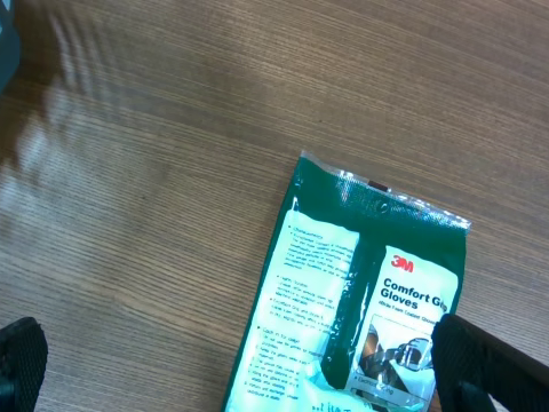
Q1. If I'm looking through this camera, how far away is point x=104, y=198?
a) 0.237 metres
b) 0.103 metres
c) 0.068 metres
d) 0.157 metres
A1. a

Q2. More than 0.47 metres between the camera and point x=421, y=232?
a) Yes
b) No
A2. b

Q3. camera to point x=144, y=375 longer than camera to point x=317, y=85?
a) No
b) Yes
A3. a

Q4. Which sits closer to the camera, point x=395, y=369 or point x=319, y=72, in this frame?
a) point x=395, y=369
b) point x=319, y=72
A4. a

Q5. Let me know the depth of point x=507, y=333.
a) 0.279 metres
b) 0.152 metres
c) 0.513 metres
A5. a

